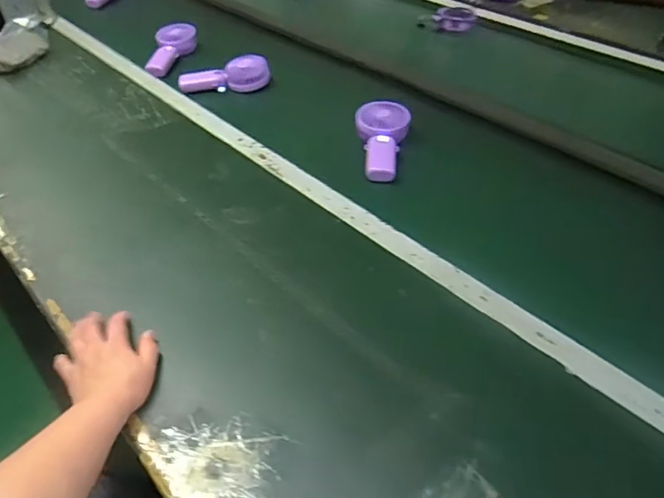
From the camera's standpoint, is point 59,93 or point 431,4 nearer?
point 59,93

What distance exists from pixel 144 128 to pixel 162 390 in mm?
564

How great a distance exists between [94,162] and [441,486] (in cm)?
74.5

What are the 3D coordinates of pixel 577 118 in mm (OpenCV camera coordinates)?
(518, -276, 1144)

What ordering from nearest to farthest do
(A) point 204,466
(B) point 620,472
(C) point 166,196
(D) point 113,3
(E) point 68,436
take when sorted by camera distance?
1. (E) point 68,436
2. (A) point 204,466
3. (B) point 620,472
4. (C) point 166,196
5. (D) point 113,3

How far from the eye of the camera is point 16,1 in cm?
117.9

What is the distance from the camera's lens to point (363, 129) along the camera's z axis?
874mm

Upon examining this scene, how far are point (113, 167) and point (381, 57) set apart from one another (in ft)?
2.761

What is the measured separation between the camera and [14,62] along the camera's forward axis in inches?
42.52

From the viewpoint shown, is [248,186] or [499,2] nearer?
[248,186]

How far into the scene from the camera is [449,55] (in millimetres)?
1297

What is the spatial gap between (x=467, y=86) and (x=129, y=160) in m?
0.847

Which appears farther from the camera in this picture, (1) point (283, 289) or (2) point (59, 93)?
(2) point (59, 93)

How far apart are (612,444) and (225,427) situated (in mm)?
396

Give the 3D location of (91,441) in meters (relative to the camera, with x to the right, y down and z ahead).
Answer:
(-0.210, 0.168, 0.416)

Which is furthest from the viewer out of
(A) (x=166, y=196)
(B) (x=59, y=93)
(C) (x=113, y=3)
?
(C) (x=113, y=3)

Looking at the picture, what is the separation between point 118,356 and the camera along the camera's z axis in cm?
51.7

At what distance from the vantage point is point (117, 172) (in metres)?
0.836

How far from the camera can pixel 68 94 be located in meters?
1.006

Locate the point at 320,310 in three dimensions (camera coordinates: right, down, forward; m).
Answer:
(-0.015, 0.076, 0.617)

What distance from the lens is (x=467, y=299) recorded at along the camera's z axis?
628 millimetres

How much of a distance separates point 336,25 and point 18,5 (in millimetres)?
822

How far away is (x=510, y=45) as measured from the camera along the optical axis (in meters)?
1.210
